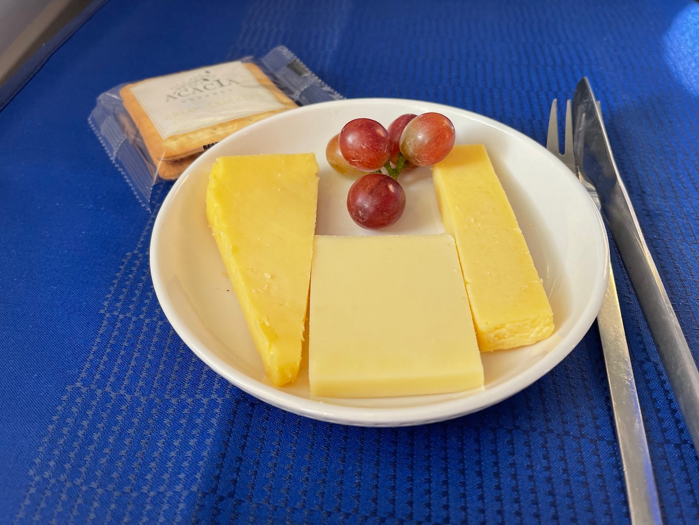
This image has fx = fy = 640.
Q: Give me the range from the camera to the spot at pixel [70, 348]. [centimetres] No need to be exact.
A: 21 cm
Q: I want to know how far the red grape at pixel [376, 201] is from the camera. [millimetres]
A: 226 mm
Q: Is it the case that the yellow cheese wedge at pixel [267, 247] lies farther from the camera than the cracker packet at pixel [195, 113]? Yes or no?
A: no
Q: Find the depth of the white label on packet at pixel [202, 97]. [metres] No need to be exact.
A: 0.29 m
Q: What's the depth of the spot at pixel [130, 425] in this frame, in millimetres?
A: 190 mm
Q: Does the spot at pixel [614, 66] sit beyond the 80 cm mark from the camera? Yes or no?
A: no
